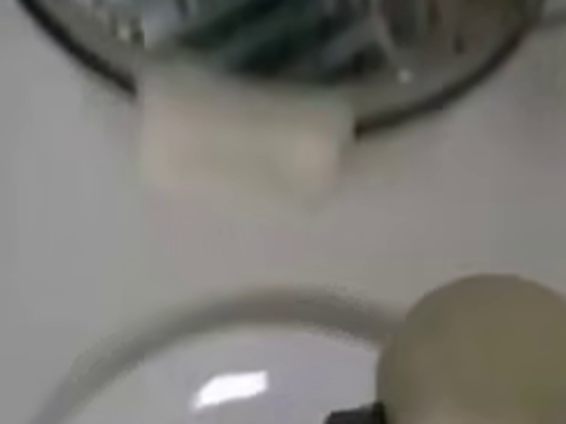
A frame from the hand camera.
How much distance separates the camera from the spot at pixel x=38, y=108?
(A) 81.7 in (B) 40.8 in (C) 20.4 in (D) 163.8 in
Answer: (C)
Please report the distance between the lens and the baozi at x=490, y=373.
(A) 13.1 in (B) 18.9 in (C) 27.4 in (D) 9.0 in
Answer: (D)
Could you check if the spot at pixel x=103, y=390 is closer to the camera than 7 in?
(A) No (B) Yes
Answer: (A)
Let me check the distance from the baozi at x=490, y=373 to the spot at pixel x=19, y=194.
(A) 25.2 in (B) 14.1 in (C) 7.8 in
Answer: (B)
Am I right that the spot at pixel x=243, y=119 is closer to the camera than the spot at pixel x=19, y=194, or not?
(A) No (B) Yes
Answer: (B)
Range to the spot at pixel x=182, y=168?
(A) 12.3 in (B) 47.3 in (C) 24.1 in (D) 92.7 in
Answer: (A)
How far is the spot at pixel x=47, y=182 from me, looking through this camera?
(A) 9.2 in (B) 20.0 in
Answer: (B)
